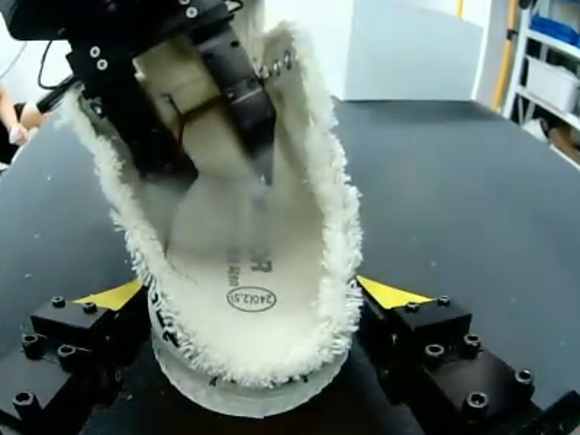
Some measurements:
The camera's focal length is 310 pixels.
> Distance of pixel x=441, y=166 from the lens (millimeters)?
Depth: 249 millimeters.
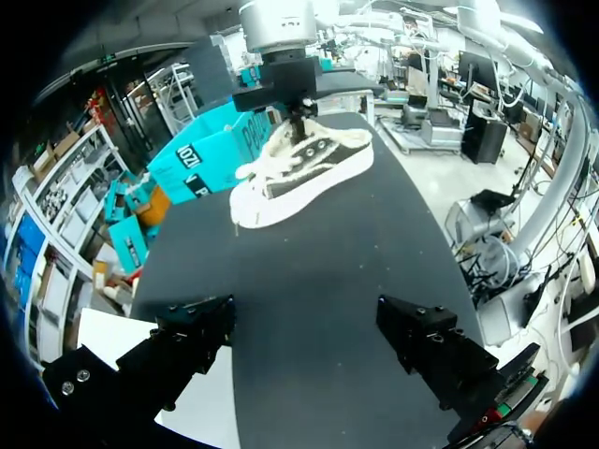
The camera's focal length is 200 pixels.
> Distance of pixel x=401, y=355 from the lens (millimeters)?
Depth: 69 millimeters.
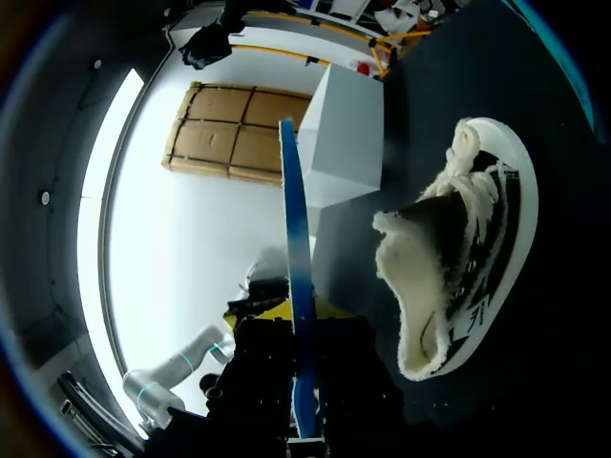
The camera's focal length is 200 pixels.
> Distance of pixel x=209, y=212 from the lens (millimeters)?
Depth: 1417 millimeters.
